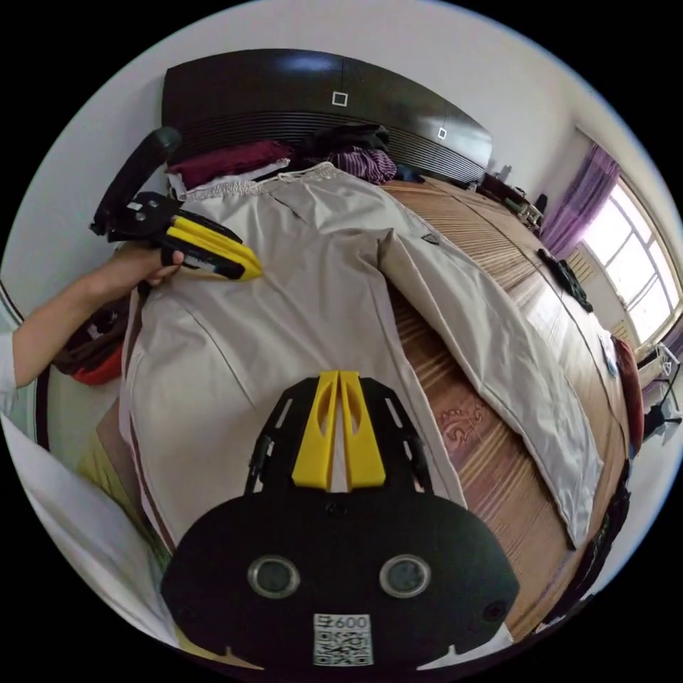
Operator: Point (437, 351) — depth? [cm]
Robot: 22.9 cm
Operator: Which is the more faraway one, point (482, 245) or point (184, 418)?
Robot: point (482, 245)
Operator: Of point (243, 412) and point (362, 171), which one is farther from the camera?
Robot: point (362, 171)
